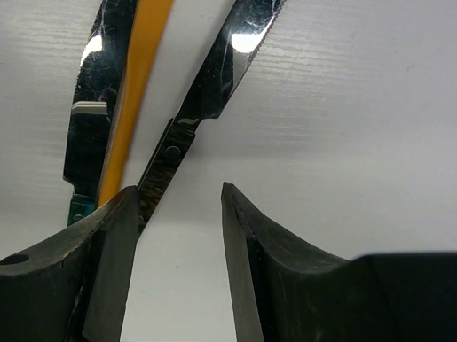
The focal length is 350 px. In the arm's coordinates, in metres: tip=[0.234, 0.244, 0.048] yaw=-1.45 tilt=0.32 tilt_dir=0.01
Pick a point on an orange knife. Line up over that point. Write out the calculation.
Orange knife: at (155, 28)
Where the gripper would land: (179, 162)
Gap right in the picture ≈ -0.007 m
Gap up in the picture ≈ 0.062 m
Picture right, in the arm's axes = (cos(yaw), sin(yaw)) = (cos(-1.45), sin(-1.45)) = (0.121, -0.993)
Picture up, in the arm's axes = (-sin(yaw), cos(yaw)) = (0.993, 0.121)
Move = gap right × picture right + gap up × picture up = -0.007 × (0.121, -0.993) + 0.062 × (0.993, 0.121) = (0.061, 0.014) m
Goal = tip + move = (0.234, 0.244) + (0.061, 0.014) = (0.295, 0.258) m
Length of the move = √(0.061² + 0.014²) = 0.063 m
Lined up already (within 0.02 m)? 0.063 ≥ 0.02, so no
